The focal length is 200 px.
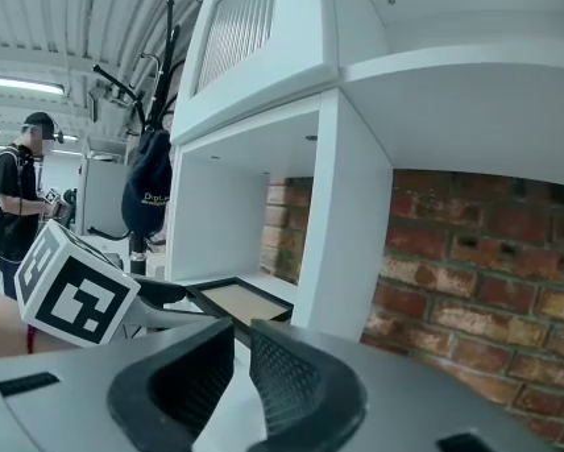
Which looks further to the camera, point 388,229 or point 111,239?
point 111,239

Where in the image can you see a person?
[25, 202]

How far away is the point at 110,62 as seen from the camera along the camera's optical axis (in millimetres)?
1496

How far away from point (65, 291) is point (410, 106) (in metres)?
0.29

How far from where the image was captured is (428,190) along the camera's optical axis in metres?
0.34

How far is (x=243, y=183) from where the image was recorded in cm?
41.1

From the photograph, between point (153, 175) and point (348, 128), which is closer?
point (348, 128)

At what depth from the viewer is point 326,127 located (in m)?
0.14

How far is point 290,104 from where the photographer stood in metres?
0.16

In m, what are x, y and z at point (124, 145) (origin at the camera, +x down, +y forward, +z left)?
(-1.175, 2.181, 2.201)

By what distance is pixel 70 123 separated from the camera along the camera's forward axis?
2.23m

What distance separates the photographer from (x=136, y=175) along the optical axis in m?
0.39

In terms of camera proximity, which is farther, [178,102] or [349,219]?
[178,102]

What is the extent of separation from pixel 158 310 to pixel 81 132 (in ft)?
15.47

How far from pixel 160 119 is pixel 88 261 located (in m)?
0.54

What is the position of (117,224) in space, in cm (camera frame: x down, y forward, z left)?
(-1.3, 170.1, 174.7)

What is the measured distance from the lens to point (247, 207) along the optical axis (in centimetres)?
42.9

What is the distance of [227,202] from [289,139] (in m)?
0.22
